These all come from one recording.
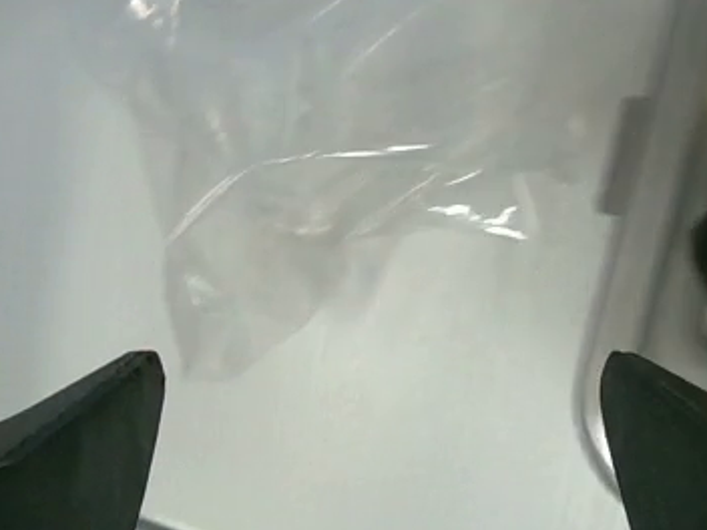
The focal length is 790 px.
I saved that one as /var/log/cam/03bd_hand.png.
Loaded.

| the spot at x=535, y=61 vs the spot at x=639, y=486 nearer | The spot at x=639, y=486 |
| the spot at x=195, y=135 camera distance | 37.1 cm |
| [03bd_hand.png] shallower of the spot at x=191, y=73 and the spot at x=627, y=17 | The spot at x=627, y=17 |
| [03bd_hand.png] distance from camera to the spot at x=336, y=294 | 35.7 cm |
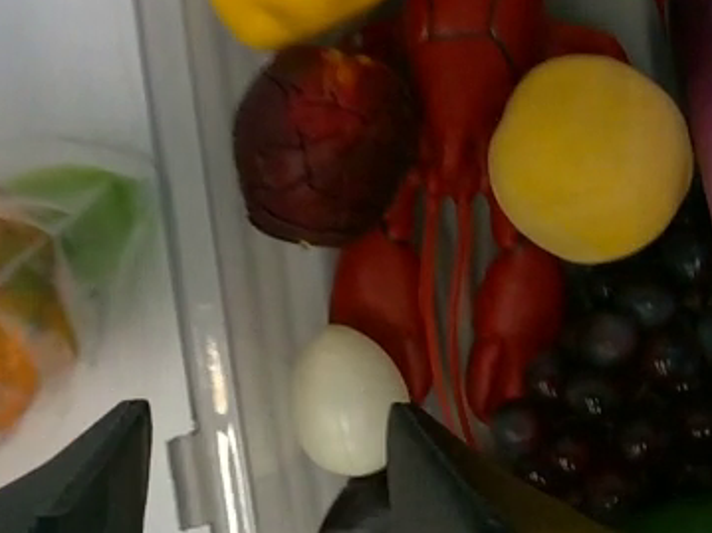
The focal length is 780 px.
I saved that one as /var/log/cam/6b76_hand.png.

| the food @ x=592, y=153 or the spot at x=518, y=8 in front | The food @ x=592, y=153 |
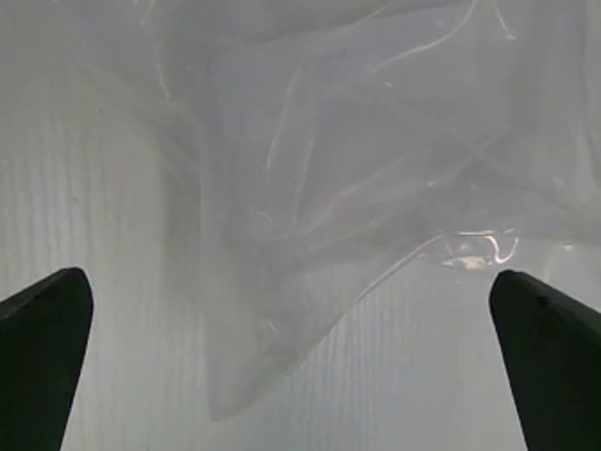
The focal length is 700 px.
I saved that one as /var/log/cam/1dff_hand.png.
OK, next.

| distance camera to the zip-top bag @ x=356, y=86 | 30.9 cm |
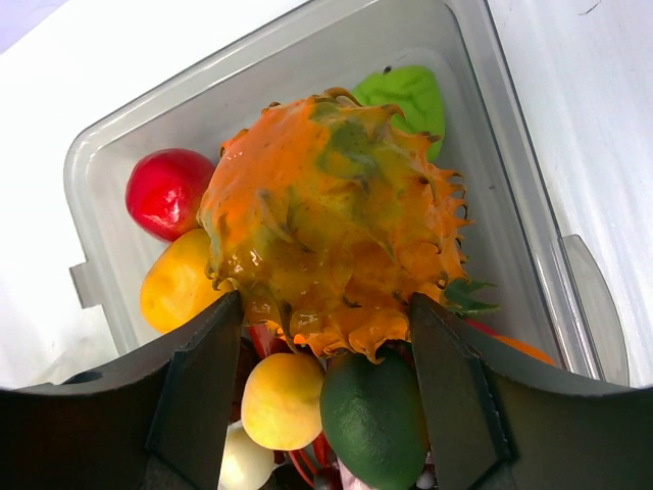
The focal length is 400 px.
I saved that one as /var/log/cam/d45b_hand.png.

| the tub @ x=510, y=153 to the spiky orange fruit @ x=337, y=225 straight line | 12.3 cm |
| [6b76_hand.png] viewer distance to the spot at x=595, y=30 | 29.8 cm |
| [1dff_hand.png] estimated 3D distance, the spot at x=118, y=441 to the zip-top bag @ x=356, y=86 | 19.2 cm |
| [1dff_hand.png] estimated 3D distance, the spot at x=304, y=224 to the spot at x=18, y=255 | 12.4 cm |
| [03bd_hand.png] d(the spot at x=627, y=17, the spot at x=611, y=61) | 1.7 cm |
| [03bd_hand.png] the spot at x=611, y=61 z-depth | 30.3 cm |
